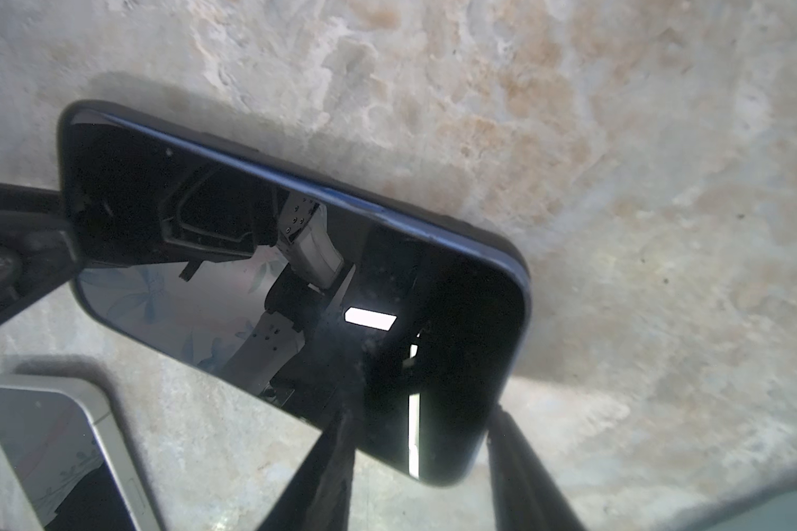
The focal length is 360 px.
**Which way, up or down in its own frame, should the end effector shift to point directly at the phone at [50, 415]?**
down

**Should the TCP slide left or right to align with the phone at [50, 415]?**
left

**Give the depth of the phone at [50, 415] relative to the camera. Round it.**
6 inches

